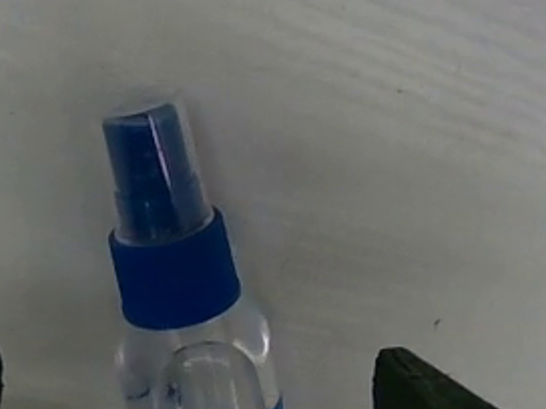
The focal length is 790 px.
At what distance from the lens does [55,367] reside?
164 mm

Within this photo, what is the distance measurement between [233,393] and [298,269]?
34 mm

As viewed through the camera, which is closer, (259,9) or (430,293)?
(259,9)

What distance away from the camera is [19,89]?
0.475 ft

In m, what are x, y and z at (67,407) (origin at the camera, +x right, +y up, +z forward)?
(-0.045, -0.045, 0.167)

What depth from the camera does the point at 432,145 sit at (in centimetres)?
16.9

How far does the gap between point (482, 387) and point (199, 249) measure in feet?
0.30

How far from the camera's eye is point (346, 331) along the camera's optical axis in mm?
178

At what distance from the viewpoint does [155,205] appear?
13.6 centimetres

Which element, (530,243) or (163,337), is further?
(530,243)

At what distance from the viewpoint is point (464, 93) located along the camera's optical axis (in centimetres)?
16.7

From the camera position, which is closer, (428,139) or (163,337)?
(163,337)

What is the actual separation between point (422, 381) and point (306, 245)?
55 millimetres

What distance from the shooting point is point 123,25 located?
0.479 ft

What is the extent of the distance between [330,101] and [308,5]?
0.02m

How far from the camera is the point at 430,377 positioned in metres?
0.12

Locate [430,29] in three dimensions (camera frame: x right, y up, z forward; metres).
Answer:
(0.031, 0.034, 0.161)

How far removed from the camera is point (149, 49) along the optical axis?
0.15 m

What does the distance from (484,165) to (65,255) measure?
0.09m

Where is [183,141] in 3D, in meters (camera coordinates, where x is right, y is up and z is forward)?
(-0.016, 0.011, 0.138)
